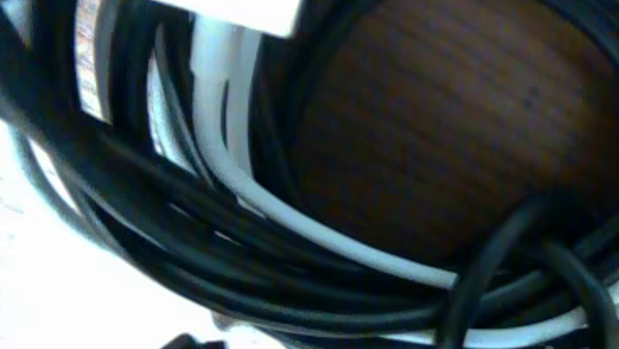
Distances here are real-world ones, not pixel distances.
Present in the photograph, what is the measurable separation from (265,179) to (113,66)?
2.8cm

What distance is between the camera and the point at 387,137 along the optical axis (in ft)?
0.31

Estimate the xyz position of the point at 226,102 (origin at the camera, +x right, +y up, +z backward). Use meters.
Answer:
(-0.011, 0.010, -0.080)

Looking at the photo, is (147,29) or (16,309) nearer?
(147,29)

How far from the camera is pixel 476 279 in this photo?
0.265 ft

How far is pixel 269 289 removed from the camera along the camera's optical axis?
85mm

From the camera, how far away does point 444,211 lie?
0.326 ft

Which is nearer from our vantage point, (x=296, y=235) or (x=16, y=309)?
(x=296, y=235)

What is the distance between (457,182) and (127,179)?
0.182 feet

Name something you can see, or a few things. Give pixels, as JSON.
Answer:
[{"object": "cables", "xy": [378, 257]}]

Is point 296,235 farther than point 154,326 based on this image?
No

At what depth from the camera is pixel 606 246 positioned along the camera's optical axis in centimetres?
8.1

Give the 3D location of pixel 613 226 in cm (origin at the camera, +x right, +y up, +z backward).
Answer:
(4.8, -0.8, -8.2)

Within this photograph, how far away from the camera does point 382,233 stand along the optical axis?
0.10m

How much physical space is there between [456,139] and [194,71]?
1.81 inches

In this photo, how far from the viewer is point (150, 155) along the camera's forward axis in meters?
0.08

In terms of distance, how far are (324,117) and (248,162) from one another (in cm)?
1.7

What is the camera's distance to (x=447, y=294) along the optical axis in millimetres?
83
